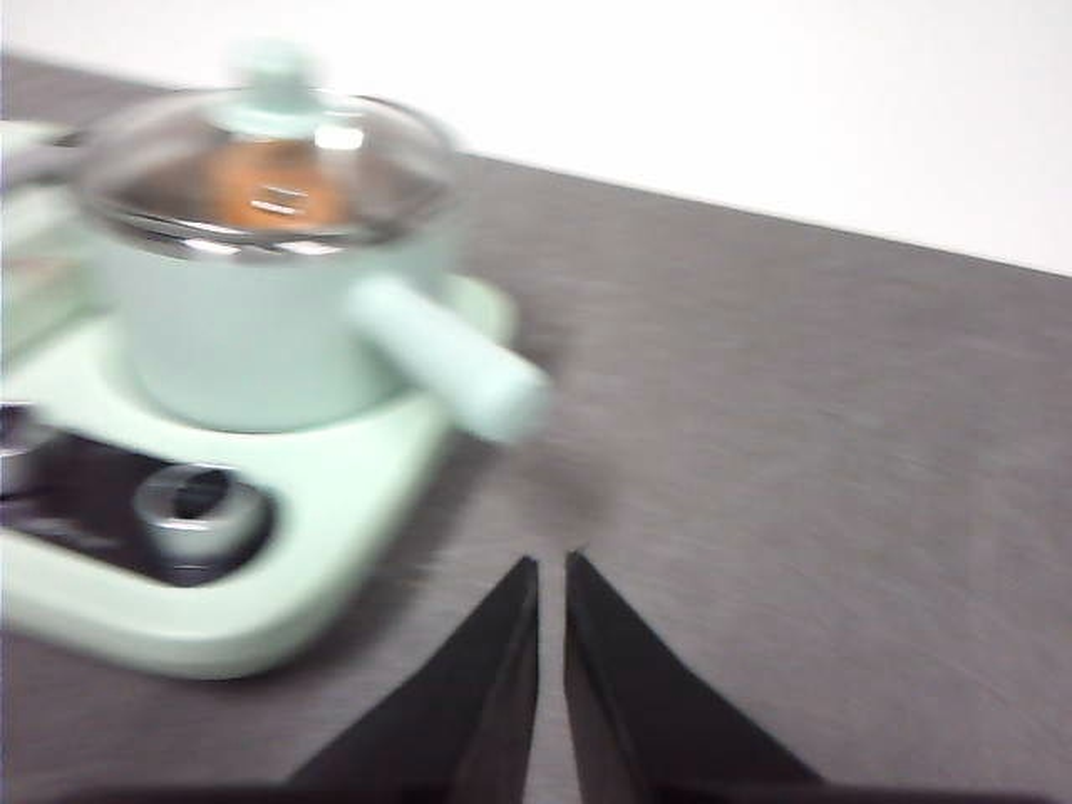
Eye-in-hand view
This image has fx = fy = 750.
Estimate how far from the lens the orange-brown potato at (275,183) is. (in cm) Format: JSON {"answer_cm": 28.1}
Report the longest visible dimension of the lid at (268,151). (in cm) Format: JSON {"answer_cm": 14.9}
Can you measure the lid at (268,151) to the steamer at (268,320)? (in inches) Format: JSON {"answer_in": 2.6}
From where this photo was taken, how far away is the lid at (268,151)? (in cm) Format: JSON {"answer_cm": 29.3}
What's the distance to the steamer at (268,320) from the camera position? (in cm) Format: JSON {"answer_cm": 28.4}
